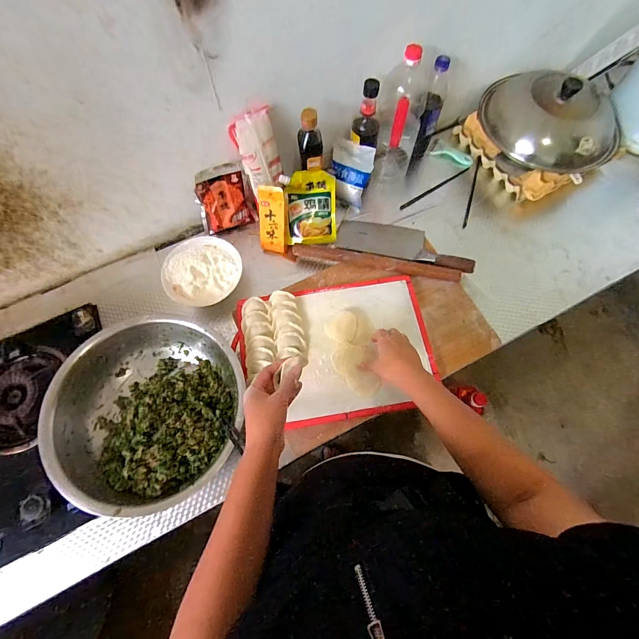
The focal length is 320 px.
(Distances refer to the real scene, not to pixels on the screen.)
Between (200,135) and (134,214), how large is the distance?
0.766ft

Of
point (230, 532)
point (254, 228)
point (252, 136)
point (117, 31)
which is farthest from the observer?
point (254, 228)

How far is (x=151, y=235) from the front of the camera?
2.532ft

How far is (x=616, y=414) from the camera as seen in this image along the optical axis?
1.399m

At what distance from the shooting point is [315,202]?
75.3 centimetres

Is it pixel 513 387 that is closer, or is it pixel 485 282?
pixel 485 282

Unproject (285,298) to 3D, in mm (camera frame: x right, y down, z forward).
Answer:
(-71, -44, 682)

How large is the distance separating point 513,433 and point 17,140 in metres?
1.728

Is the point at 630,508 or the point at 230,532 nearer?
the point at 230,532

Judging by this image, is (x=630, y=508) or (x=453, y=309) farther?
(x=630, y=508)

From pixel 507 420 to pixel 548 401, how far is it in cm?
20.3

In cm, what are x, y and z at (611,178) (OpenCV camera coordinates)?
(74.3, -35.9, 82.3)

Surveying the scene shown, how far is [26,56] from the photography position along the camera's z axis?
0.426 m

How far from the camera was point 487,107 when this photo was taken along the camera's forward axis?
82.6 centimetres

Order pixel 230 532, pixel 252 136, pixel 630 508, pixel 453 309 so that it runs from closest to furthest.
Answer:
pixel 230 532, pixel 252 136, pixel 453 309, pixel 630 508

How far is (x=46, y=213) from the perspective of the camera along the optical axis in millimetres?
614

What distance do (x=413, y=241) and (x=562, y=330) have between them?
1.216 metres

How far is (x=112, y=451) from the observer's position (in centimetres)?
58.2

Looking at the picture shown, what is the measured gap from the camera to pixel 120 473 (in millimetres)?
560

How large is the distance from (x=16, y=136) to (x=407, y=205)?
0.766 meters

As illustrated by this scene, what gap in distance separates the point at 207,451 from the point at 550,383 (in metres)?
1.480

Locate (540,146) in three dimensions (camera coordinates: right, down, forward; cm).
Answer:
(55.3, -43.3, 81.2)

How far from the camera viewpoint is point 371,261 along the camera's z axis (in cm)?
74.2
